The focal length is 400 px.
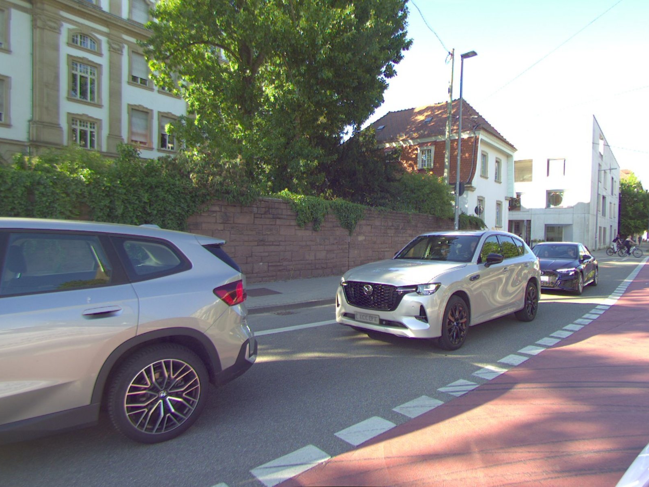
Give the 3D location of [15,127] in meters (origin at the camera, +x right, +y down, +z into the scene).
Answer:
(-18.98, -6.88, 25.57)

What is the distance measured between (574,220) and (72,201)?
4499cm

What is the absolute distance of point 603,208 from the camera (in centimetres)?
4531

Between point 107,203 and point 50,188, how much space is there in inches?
40.8

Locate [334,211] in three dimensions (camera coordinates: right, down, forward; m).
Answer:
(0.35, -1.05, 13.81)

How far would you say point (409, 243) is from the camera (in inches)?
292

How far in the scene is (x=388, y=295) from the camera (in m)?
5.73

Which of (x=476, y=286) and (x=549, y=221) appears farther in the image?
(x=549, y=221)

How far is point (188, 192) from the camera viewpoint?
1015cm

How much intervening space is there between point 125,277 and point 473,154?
83.3ft

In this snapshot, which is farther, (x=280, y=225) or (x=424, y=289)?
(x=280, y=225)

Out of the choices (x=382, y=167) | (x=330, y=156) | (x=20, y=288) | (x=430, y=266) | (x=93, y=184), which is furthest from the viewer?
(x=382, y=167)

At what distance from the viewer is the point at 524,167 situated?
44.4 meters

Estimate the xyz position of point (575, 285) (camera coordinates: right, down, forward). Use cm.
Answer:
(669, 108, 1045)

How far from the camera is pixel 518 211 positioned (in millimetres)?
44549

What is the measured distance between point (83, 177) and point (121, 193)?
773 mm

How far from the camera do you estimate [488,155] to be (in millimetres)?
27606

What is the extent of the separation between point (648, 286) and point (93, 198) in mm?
15264

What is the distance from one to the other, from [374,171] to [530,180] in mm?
32112

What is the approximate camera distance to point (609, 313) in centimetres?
786

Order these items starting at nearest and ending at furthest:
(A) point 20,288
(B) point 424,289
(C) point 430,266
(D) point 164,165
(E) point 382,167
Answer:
(A) point 20,288
(B) point 424,289
(C) point 430,266
(D) point 164,165
(E) point 382,167

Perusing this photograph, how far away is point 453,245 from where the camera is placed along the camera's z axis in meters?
7.67
